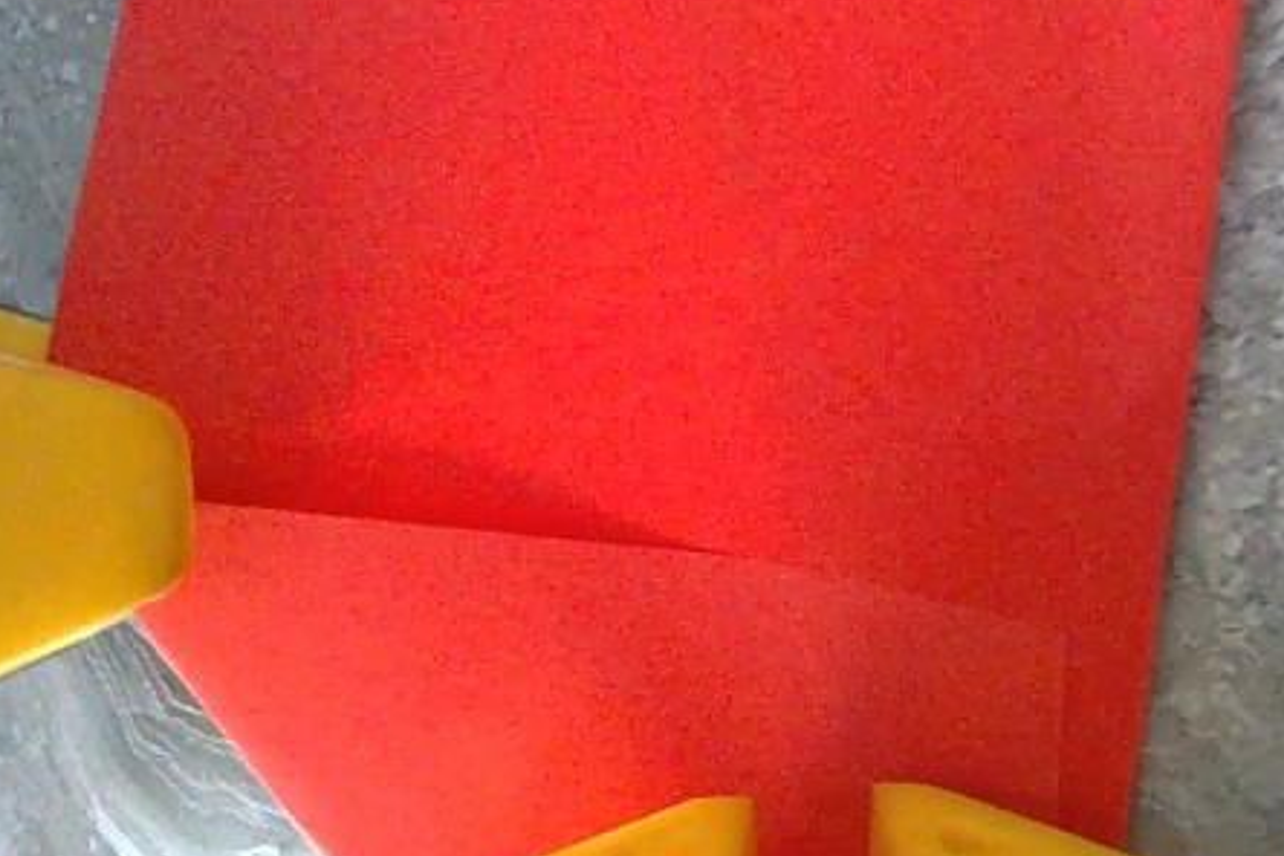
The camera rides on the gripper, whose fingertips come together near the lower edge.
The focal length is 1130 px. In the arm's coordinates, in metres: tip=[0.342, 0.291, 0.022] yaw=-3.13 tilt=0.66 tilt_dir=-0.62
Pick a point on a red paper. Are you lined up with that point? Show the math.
Red paper: pixel (652, 134)
Spot straight below the gripper: (820, 845)
Gap right in the image ≈ -0.014 m
Gap up in the image ≈ 0.059 m
Image right, in the arm's axes = (cos(yaw), sin(yaw)) = (cos(-3.13), sin(-3.13)) = (-1.000, -0.012)
Image up, in the arm's axes = (-sin(yaw), cos(yaw)) = (0.012, -1.000)
Move = gap right × image right + gap up × image up = -0.014 × (-1.000, -0.012) + 0.059 × (0.012, -1.000) = (0.015, -0.059) m
Goal = tip + move = (0.342, 0.291) + (0.015, -0.059) = (0.357, 0.232) m
Length of the move = √(0.015² + (-0.059)²) = 0.061 m
Lined up (within 0.02 m)? 0.061 ≥ 0.02, so no
